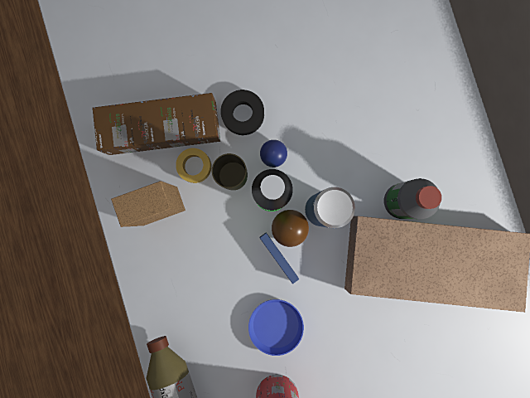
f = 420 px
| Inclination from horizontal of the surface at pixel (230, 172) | 0 deg |
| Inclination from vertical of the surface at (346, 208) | 90 deg |
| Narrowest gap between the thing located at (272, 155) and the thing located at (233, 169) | 0.027m |
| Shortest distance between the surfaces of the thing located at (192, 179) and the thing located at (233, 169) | 0.014m |
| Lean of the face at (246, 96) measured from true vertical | 89 deg |
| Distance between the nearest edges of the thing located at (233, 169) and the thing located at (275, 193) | 0.014m |
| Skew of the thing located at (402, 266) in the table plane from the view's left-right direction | 6 deg |
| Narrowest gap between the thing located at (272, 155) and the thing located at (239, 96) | 0.027m |
